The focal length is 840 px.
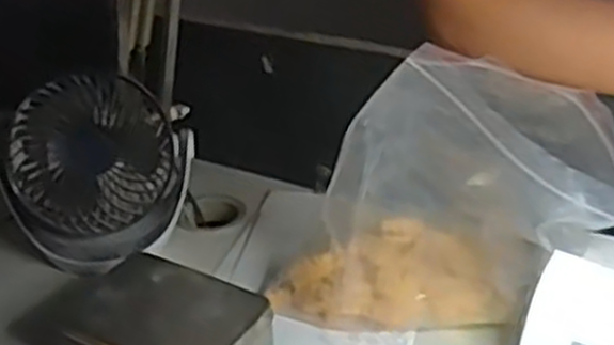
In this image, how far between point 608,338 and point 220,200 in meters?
0.376

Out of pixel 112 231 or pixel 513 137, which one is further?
pixel 112 231

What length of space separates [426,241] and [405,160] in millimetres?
150

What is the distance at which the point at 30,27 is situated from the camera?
1.133 m

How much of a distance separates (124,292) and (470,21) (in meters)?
0.309

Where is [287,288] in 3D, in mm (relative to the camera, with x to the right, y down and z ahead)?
(-15, 88, 640)

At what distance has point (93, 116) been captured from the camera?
0.667 meters

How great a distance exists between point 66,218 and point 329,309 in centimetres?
22.6

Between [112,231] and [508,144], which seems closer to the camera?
[508,144]

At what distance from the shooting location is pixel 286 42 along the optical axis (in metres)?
0.742

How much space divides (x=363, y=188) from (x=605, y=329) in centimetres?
17.8

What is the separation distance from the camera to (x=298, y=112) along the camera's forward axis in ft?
2.525

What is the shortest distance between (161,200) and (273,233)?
0.108 m

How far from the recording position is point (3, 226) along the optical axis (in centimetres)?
75.0

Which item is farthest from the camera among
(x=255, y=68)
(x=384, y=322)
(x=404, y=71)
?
(x=255, y=68)

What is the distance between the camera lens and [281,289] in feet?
2.105

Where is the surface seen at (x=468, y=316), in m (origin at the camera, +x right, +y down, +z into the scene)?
(0.118, 0.106, 0.629)

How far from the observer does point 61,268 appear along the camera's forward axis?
2.293ft

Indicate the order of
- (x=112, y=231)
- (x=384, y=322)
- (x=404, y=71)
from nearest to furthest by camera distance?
(x=404, y=71)
(x=384, y=322)
(x=112, y=231)

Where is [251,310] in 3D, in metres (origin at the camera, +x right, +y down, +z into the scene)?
(-0.037, 0.091, 0.564)

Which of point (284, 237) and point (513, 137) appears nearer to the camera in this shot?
point (513, 137)

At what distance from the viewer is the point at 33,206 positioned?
0.672 metres

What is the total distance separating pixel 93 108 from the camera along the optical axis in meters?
0.667
